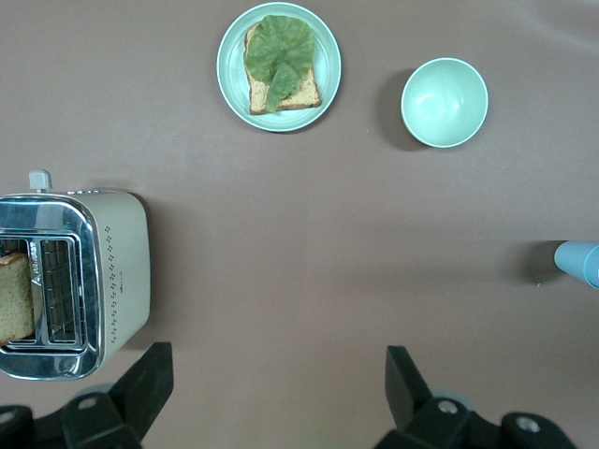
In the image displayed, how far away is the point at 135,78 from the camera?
59.9 centimetres

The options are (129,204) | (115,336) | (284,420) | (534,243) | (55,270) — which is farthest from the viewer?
(284,420)

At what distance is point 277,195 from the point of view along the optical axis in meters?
0.628

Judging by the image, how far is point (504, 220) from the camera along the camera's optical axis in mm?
637

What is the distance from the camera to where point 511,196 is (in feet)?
2.071

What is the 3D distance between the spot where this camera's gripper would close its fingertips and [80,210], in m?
0.408

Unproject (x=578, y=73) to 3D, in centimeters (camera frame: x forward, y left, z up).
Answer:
(60.4, -46.3, 26.0)

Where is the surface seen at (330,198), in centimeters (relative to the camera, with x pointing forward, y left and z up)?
(62.9, -4.9, 5.2)

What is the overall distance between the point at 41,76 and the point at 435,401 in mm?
745

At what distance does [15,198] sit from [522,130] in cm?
76.7

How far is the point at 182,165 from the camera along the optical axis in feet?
2.031

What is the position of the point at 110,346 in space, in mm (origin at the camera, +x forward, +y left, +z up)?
(507, 270, -166)

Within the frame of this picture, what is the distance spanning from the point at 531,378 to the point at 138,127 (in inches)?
33.17

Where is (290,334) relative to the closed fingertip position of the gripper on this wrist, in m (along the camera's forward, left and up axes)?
(0.498, 0.011, -0.131)

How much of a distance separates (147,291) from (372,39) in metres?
0.566

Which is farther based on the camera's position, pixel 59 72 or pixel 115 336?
pixel 59 72

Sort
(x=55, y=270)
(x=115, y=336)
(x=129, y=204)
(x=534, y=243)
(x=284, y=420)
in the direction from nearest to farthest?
(x=55, y=270)
(x=115, y=336)
(x=129, y=204)
(x=534, y=243)
(x=284, y=420)

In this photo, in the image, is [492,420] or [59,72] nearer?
[59,72]

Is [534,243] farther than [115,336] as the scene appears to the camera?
Yes

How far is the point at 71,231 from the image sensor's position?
45.5 centimetres

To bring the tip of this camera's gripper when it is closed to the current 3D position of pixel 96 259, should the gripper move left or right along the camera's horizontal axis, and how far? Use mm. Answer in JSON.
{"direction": "left", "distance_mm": 255}

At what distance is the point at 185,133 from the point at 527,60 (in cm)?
58.6

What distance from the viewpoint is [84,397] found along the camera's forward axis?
107 millimetres

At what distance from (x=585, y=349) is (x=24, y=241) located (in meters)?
0.931

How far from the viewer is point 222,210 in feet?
2.068

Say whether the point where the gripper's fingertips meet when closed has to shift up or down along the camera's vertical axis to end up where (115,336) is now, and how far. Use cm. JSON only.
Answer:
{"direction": "down", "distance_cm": 9.2}

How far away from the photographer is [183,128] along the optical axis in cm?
61.1
